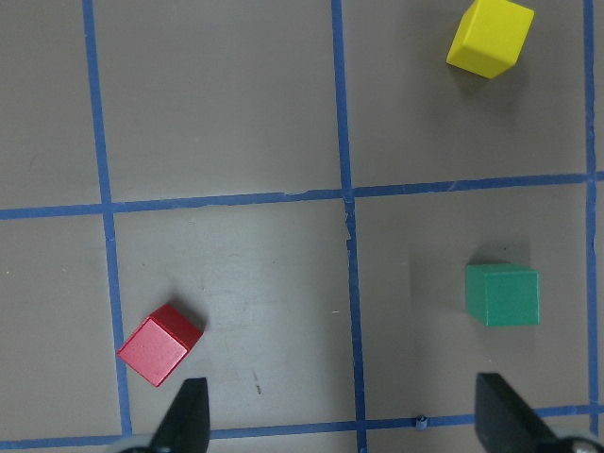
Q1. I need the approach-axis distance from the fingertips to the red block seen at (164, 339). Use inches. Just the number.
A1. 8.9

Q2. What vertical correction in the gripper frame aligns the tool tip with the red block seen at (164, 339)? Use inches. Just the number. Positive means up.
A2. -2.7

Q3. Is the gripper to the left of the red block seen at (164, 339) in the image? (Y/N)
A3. N

